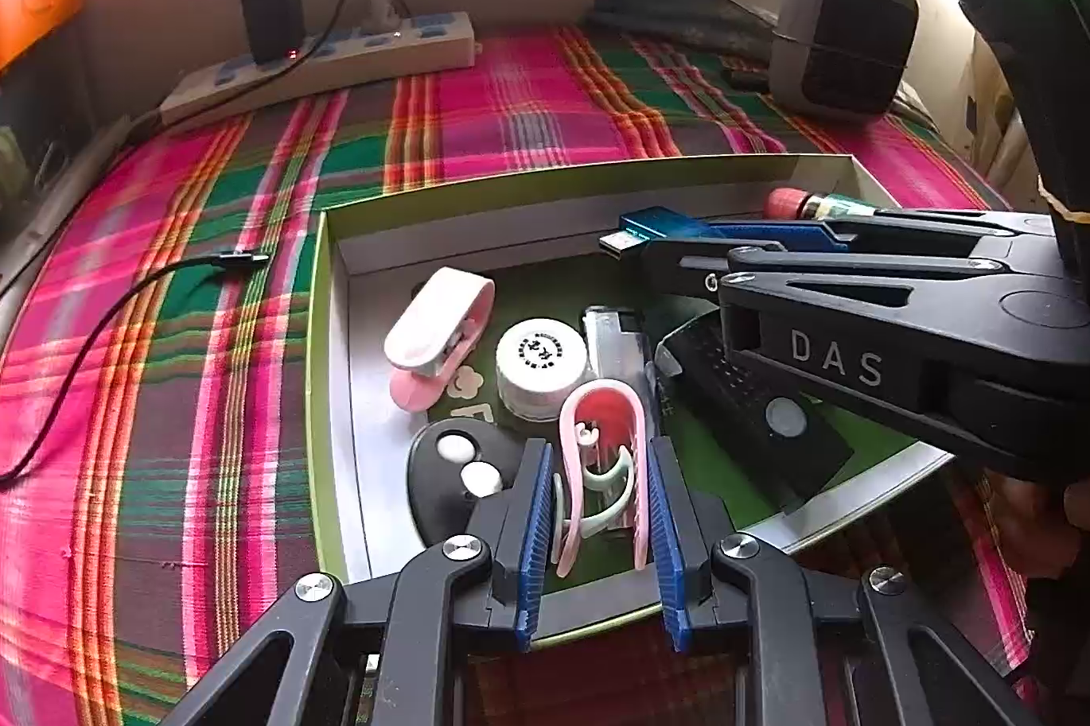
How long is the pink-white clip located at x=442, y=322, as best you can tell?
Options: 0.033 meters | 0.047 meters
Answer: 0.047 meters
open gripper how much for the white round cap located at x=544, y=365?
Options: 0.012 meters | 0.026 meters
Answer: 0.026 meters
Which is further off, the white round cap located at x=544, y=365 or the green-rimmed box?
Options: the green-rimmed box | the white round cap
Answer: the green-rimmed box
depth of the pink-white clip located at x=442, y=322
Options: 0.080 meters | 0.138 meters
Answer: 0.138 meters
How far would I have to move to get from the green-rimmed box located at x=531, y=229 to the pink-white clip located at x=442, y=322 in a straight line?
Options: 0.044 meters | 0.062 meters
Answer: 0.062 meters
